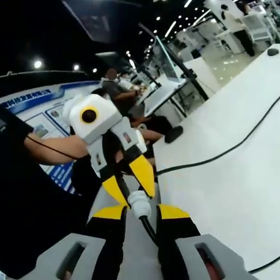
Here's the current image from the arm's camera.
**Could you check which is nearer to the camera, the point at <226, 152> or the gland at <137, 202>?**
The gland at <137, 202>

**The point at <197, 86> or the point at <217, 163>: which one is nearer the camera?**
The point at <217, 163>

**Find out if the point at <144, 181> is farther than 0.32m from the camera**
No

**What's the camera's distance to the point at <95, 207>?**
0.293m

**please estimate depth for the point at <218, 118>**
0.409m

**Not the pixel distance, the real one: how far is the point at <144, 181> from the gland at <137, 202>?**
0.034m

